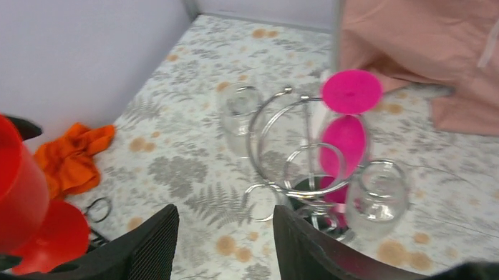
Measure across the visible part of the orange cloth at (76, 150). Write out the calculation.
Real span ≈ 16.0 cm
Endpoints: (68, 130), (92, 187)
Span in pixels = √((92 - 68)² + (187 - 130)²) = 62 px
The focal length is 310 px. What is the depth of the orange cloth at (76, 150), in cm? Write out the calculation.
Distance = focal length · real span / span in pixels = 310 · 16.0 / 62 = 80.0 cm
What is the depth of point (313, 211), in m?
0.57
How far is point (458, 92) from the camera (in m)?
0.56
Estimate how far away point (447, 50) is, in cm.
50.1
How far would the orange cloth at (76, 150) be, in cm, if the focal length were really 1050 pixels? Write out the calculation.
Distance = focal length · real span / span in pixels = 1050 · 16.0 / 62 = 271.0 cm
